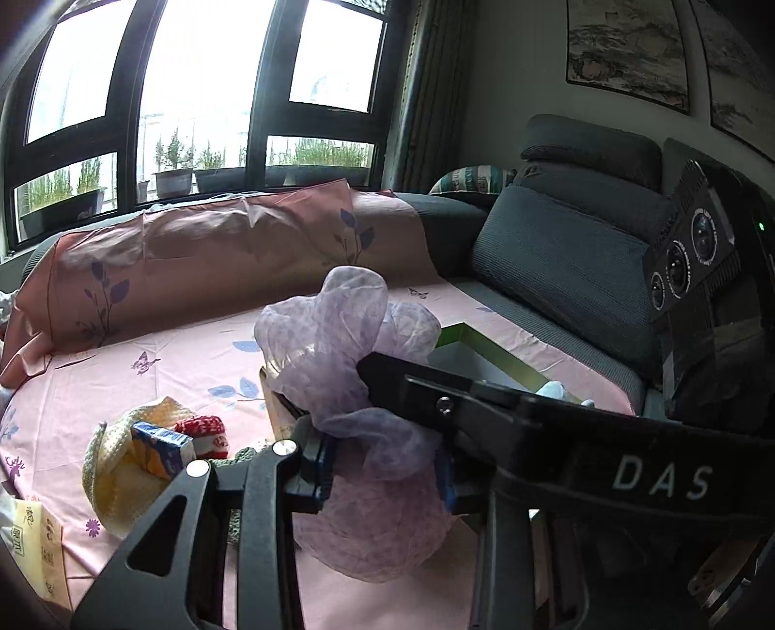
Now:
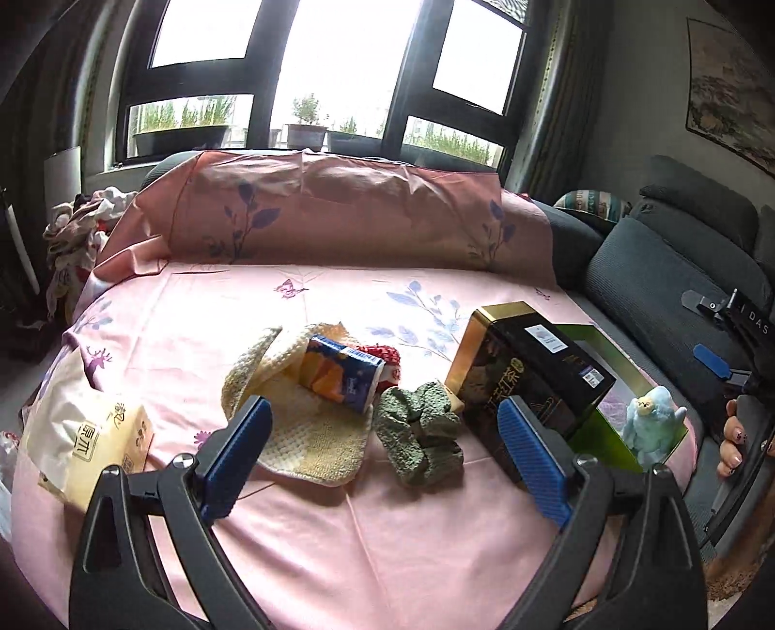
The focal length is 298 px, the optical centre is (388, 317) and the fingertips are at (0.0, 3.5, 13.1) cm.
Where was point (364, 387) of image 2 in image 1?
[178, 467]
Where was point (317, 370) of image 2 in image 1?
[144, 454]
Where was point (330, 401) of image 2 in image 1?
[165, 480]
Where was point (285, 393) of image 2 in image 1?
[132, 478]
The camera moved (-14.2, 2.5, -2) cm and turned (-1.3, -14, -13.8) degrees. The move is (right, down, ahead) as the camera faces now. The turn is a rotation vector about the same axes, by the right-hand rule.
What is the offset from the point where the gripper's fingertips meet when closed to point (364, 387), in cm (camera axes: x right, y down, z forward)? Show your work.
Same point in image 1: (178, 467)
Lens distortion: too large to triangulate
Estimated depth: about 26.1 cm
Right of the camera: about -2.1 cm
Down from the camera: about 6.3 cm
Offset = (right, down, depth) - fingertips = (-2.1, 6.3, 26.1) - (0.0, 3.5, 13.1) = (-2.1, 2.8, 13.0) cm
Between the fingers? no
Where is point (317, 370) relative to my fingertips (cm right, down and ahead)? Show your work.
Same point in image 1: (144, 454)
Lens distortion: too large to triangulate
Estimated depth: about 26.9 cm
Right of the camera = (x - centre x) * depth / focal length = (317 - 388) * 26.9 / 298 = -6.4 cm
Down from the camera = (y - centre y) * depth / focal length = (370 - 317) * 26.9 / 298 = 4.8 cm
Offset = (right, down, depth) - fingertips = (-6.4, 4.8, 26.9) - (0.0, 3.5, 13.1) = (-6.4, 1.3, 13.8) cm
Between the fingers? no
